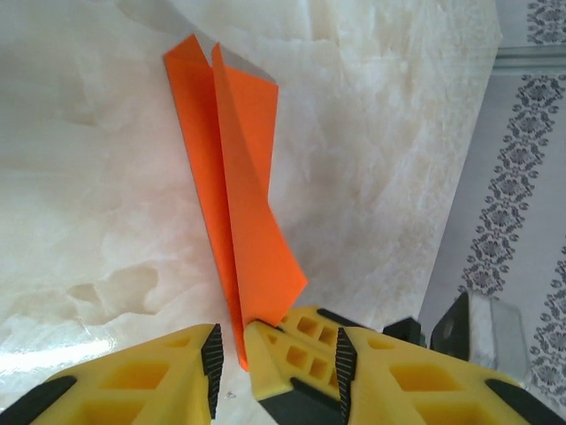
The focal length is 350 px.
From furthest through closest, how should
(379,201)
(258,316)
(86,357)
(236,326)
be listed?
(379,201) > (236,326) > (258,316) > (86,357)

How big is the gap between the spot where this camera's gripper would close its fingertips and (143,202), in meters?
0.095

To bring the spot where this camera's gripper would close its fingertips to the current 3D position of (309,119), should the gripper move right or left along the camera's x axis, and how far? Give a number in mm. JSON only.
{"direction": "right", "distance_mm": 21}

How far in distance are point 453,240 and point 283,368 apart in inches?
24.39

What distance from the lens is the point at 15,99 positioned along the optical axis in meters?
0.111

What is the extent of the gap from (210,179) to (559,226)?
0.662 meters

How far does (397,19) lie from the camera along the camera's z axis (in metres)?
0.294

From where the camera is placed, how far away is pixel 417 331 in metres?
0.207

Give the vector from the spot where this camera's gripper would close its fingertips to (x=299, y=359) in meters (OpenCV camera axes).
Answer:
(0.011, 0.039, 0.083)

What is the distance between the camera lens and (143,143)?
0.149 m

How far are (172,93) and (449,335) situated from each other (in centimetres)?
16.6

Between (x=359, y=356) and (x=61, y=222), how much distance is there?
4.63 inches

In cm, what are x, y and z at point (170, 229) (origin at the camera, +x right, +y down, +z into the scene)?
(-5.2, 0.7, 17.0)

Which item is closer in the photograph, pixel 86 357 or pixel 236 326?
pixel 86 357

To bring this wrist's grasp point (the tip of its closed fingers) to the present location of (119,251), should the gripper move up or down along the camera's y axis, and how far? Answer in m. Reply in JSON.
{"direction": "up", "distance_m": 0.018}

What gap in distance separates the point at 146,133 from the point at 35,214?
0.173 feet

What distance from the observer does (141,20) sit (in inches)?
5.32

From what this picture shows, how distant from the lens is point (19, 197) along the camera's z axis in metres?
0.118

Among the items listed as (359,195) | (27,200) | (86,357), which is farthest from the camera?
(359,195)

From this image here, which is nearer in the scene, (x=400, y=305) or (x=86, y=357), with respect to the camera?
(x=86, y=357)

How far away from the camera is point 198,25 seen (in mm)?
154

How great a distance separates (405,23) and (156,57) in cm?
25.6

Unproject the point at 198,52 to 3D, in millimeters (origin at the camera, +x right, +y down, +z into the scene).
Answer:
(-35, -72, 154)

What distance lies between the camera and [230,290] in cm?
21.1

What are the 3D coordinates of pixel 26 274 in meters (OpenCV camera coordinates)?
(-0.092, 0.021, 0.126)

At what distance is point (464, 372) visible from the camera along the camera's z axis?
0.066 m

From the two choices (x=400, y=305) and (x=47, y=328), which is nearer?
(x=47, y=328)
